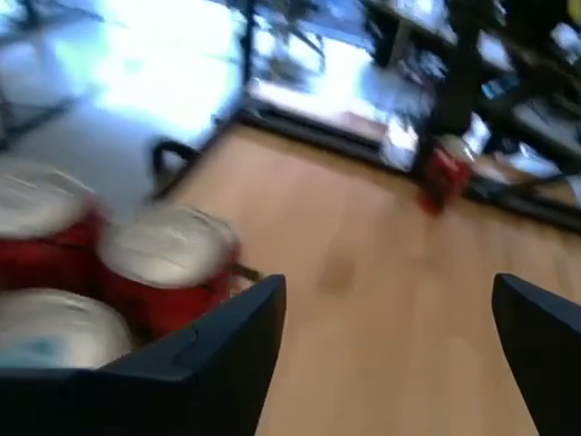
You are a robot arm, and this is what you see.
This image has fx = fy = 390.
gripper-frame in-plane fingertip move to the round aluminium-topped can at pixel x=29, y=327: left by 0.126 meters / down by 0.029 meters
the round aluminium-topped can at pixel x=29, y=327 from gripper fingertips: 0.131 meters
